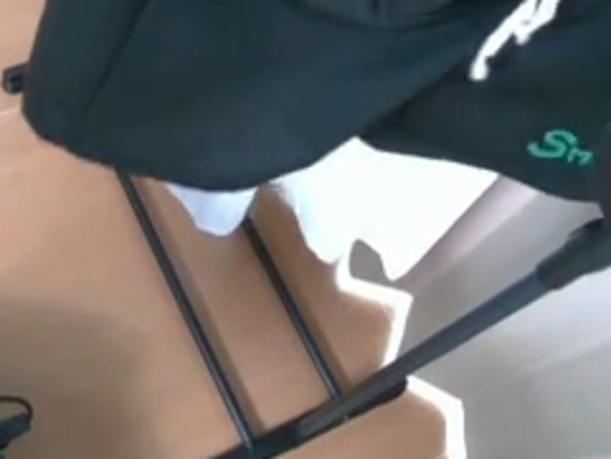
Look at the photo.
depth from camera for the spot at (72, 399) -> It's 1.21 m away.
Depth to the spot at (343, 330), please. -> It's roughly 1.36 m from the lens.
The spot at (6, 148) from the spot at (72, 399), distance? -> About 0.43 m.
